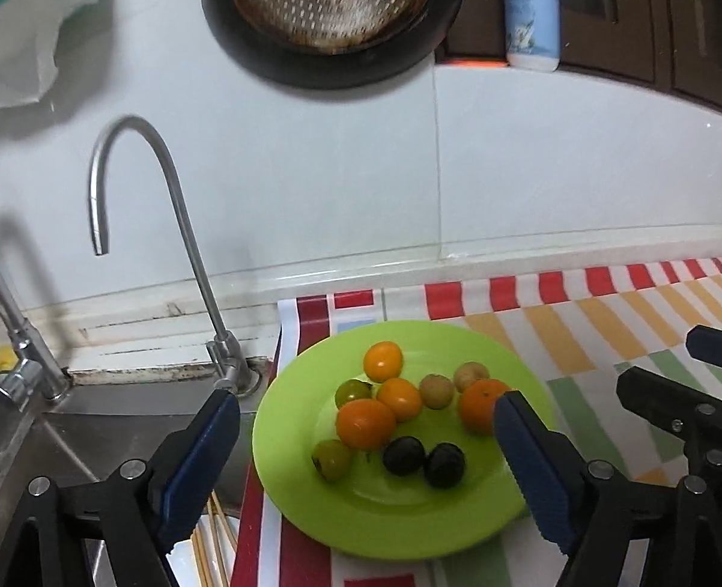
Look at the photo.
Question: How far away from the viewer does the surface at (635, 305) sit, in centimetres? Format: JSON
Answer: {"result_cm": 34.9}

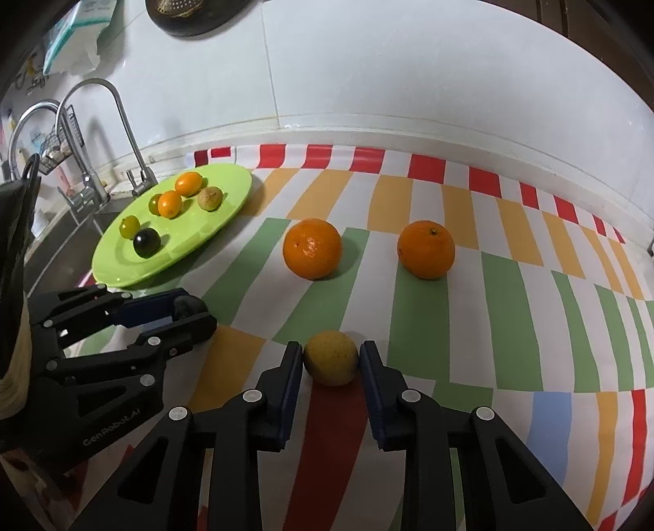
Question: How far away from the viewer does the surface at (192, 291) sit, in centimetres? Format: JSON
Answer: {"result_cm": 17.6}

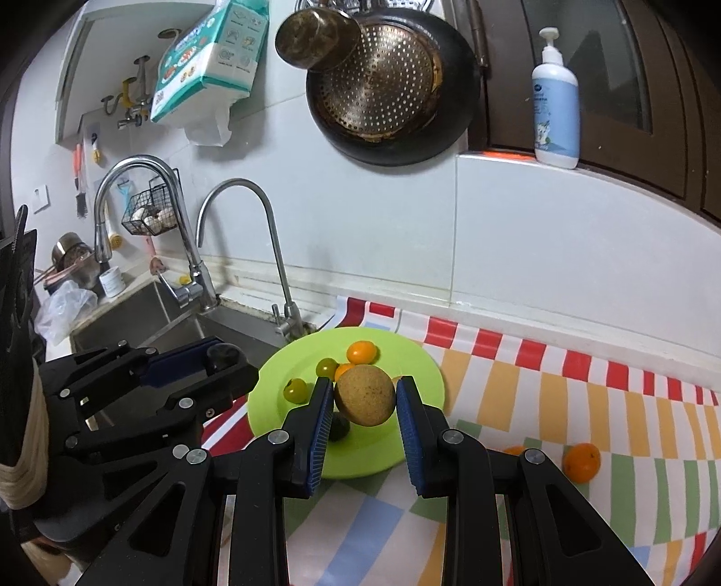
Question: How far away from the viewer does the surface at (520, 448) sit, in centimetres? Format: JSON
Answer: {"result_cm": 19.7}

